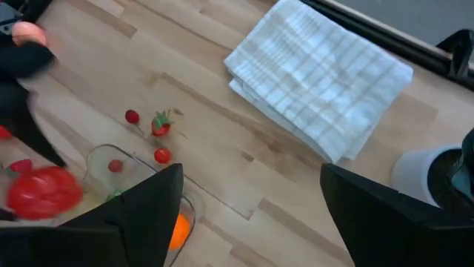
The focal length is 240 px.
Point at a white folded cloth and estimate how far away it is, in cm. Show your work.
Location: (318, 74)
Endpoints: (253, 28), (378, 120)
Size in the image = √((378 - 253)² + (120 - 28)²) = 155 px
Real size ≈ 25.1 cm
Depth = focal length · real size / size in the image = 240 · 25.1 / 155 = 38.9 cm
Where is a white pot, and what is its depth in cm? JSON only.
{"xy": [422, 174], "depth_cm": 29.7}
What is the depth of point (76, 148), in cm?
42.8
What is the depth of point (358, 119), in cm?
35.9
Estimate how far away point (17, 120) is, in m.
0.198
